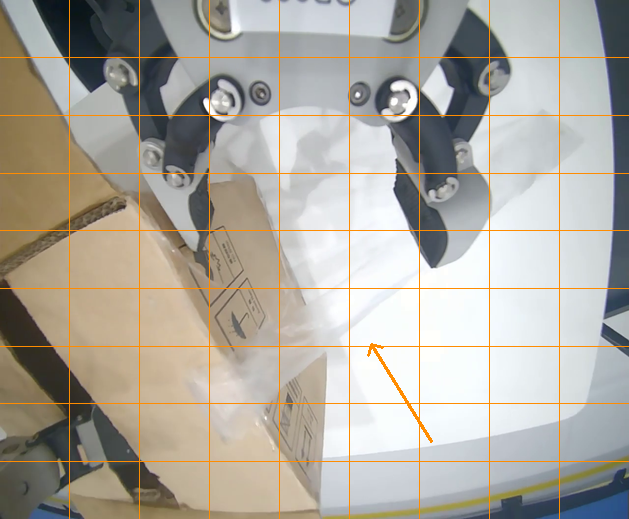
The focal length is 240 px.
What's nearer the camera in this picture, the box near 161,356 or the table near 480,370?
the box

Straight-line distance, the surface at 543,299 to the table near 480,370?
116 mm

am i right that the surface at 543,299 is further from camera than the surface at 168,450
yes

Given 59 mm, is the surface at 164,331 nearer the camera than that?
no

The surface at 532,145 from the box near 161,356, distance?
333 mm

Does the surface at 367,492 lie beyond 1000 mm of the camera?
yes

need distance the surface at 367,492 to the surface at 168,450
1866 mm

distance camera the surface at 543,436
1028 mm

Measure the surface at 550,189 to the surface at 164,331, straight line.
338 mm

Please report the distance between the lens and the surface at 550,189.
212 mm

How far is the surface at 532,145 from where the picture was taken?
200 mm

